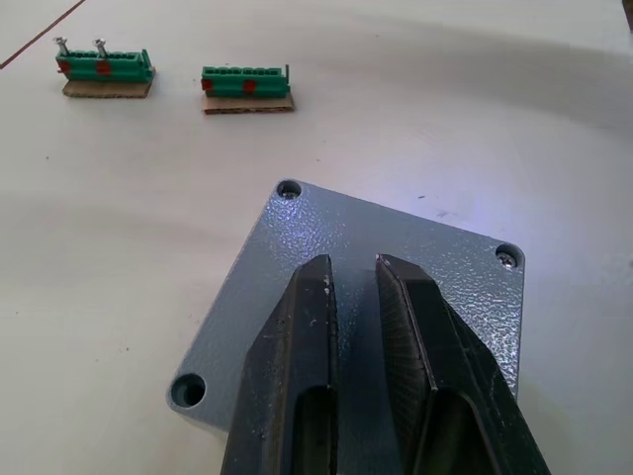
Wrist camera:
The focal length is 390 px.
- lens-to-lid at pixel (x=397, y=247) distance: 0.11 meters.
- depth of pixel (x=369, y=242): 0.11 meters.
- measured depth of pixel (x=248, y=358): 0.07 meters.
